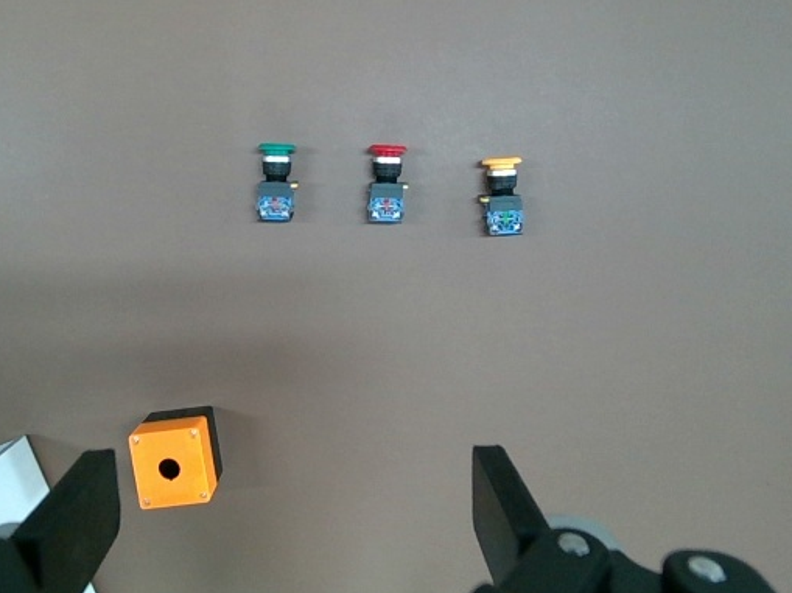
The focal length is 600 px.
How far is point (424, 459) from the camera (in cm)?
64.9
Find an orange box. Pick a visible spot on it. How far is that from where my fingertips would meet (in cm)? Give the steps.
Where the fingertips would meet: at (295, 458), depth ≈ 16.4 cm
Orange box: at (173, 445), depth ≈ 59.1 cm
Ahead = object depth − fingertip depth = 59.1 − 16.4 = 42.7 cm
Right of the fingertips ≈ -14.8 cm
Down from the fingertips ≈ 14.4 cm
Straight-line distance = √(ahead² + right² + down²) = √(42.7² + (-14.8)² + 14.4²) = 47.4 cm
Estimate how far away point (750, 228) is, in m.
0.62
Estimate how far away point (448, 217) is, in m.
0.63
